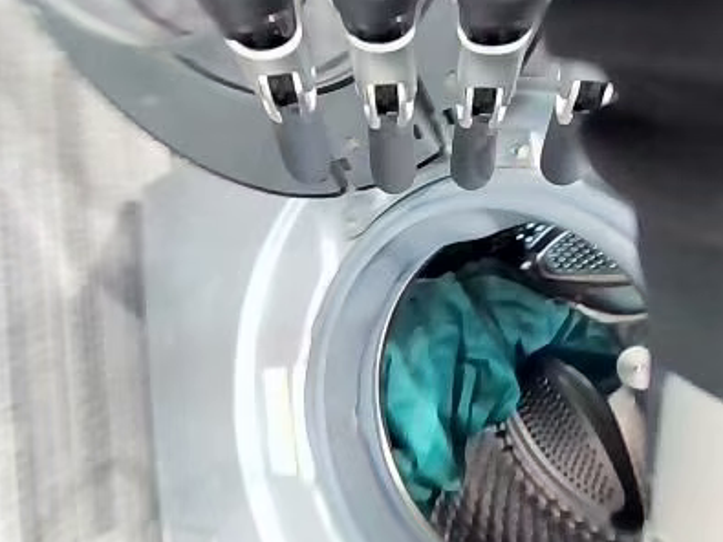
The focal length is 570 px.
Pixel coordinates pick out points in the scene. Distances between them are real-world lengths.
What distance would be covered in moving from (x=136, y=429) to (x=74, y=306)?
0.14 metres

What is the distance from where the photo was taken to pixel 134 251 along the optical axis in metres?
0.67

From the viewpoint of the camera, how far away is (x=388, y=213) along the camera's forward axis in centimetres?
42.7

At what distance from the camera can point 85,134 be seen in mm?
691

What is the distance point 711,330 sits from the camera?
63mm

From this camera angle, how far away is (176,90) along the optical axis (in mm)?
416

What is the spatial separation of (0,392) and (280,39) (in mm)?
590

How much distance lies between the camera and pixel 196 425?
56.9cm

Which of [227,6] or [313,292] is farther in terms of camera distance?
[313,292]

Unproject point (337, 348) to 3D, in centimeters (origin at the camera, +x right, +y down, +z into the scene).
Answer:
(-2.0, 6.8, 50.4)

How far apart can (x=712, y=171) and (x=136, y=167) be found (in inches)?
29.30

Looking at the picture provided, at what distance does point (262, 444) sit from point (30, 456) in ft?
0.79

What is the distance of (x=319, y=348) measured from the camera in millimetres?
507

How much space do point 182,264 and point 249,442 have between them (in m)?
0.19

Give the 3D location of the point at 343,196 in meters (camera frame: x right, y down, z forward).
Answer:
(-0.013, -0.057, 0.453)

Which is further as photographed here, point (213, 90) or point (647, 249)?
point (213, 90)

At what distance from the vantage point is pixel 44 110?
2.189 feet

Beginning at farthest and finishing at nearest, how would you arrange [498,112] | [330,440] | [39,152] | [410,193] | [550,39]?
[39,152]
[330,440]
[410,193]
[498,112]
[550,39]

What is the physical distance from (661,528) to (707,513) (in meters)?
0.01

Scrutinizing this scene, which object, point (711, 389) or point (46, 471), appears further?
point (46, 471)

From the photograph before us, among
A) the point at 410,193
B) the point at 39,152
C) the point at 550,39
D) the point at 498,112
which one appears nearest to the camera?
the point at 550,39

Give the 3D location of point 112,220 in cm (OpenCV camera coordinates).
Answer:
(-27.6, -5.5, 69.5)

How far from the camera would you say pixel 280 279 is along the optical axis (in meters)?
0.51
